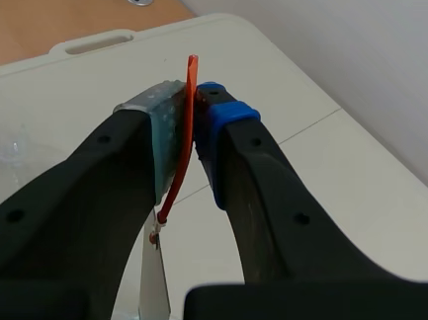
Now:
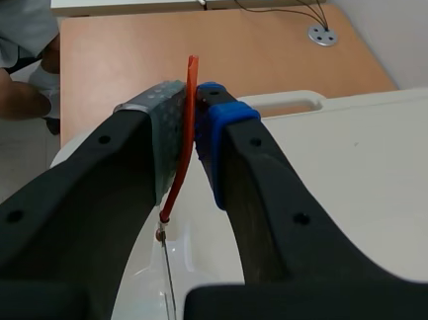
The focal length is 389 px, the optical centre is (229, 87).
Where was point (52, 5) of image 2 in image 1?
out of view
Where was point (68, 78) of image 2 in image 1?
out of view
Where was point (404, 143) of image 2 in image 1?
[203, 53]
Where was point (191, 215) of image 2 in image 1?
[31, 136]
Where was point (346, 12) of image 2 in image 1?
out of view
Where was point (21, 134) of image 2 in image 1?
out of view
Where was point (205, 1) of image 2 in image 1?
out of view
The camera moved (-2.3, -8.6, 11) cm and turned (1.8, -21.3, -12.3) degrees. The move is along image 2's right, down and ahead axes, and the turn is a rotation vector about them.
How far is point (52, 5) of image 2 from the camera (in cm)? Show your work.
Match in image 1: out of view, so can't triangulate
Estimated depth ≈ 84.1 cm
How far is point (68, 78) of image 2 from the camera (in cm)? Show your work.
Match in image 1: out of view, so can't triangulate
Estimated depth ≈ 72.9 cm
